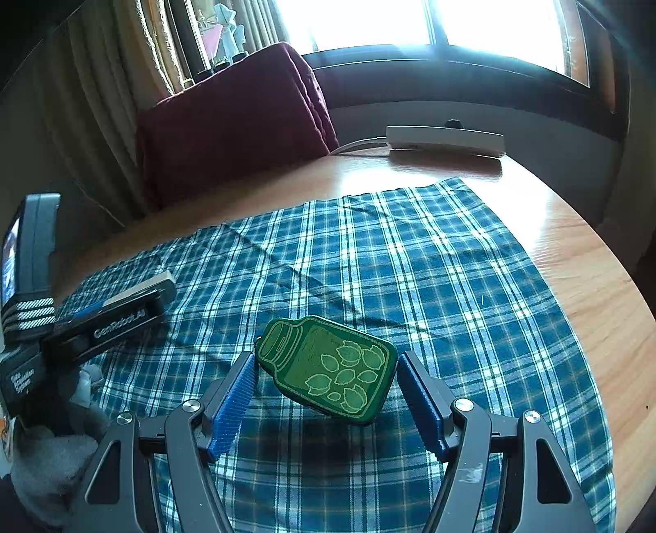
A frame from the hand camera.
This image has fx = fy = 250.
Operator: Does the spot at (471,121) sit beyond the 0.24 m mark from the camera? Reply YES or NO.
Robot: YES.
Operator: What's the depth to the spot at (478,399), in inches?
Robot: Around 4 in.
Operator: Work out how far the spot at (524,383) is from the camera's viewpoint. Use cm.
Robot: Around 10 cm.
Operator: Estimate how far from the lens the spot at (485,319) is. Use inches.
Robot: Around 5 in.
